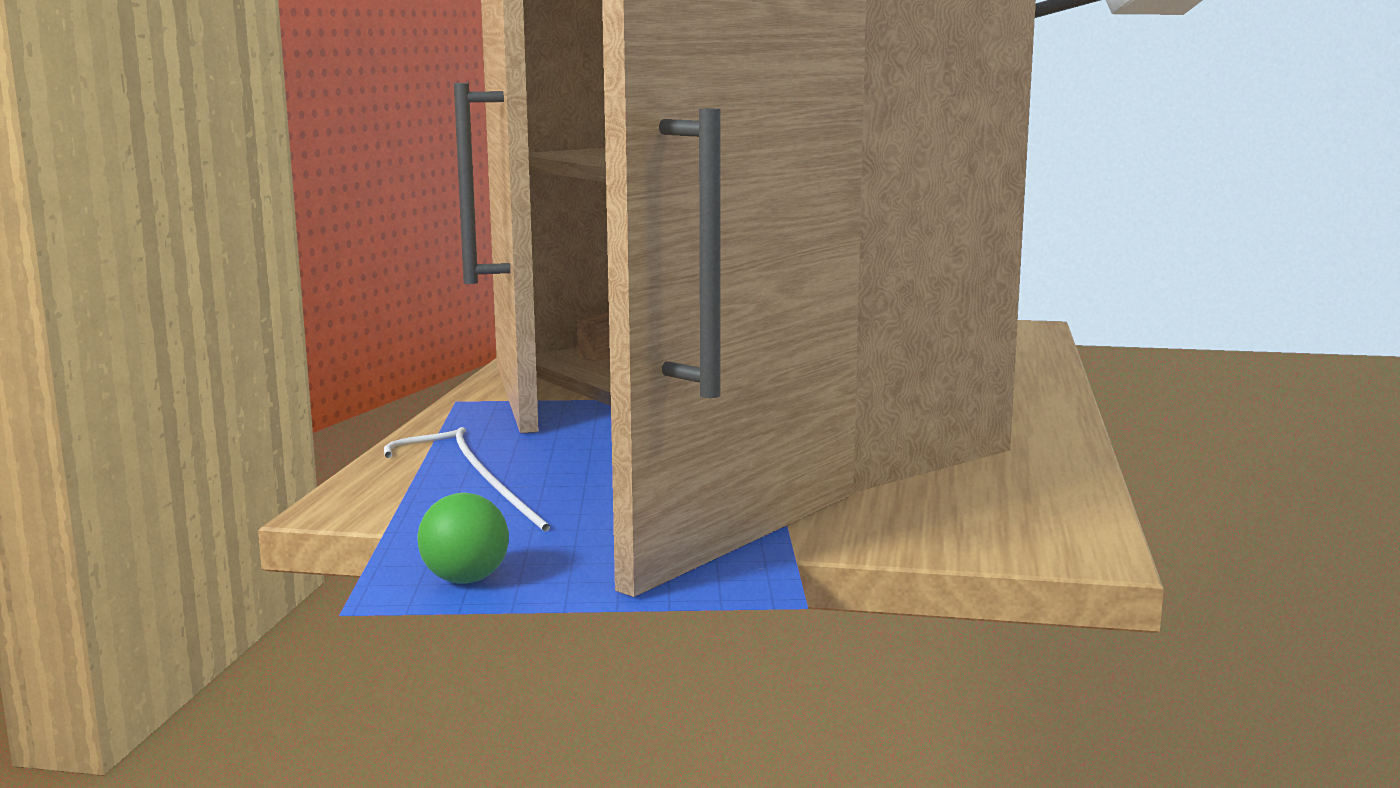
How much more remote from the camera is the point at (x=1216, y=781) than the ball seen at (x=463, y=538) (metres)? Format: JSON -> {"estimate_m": 1.53}
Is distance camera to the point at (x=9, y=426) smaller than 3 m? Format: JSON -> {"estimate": true}
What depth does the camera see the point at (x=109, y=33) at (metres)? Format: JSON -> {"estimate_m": 2.23}
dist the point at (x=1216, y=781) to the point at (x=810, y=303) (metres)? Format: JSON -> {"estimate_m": 1.79}
